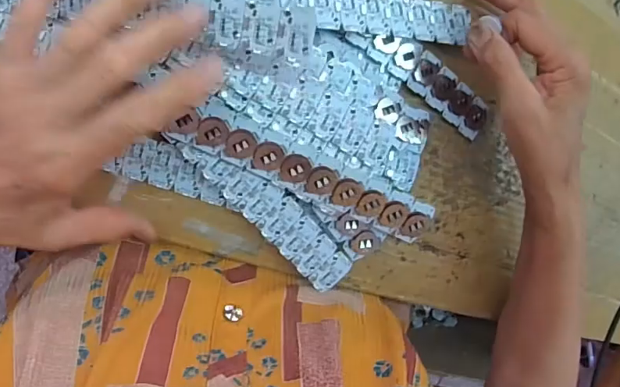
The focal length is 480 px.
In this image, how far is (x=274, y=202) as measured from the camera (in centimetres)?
30.8

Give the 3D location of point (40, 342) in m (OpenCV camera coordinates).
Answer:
(-0.141, 0.084, 0.222)

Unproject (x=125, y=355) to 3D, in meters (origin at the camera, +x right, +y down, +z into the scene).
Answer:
(-0.093, 0.087, 0.230)

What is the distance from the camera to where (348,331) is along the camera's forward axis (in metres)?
0.31

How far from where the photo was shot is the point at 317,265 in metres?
0.33

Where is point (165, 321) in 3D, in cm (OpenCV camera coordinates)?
(-8.1, 7.5, 26.4)

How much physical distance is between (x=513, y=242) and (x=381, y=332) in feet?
0.51

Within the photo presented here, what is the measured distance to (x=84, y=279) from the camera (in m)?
0.27

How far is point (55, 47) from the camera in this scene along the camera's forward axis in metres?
0.19

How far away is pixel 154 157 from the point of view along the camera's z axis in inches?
11.70

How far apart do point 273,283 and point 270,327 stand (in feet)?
0.13

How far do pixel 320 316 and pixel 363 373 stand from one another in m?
0.06

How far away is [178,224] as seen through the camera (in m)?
0.31

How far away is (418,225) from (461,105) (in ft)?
0.31

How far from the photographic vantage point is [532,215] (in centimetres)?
30.8

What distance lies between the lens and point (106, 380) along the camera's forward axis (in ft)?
0.71
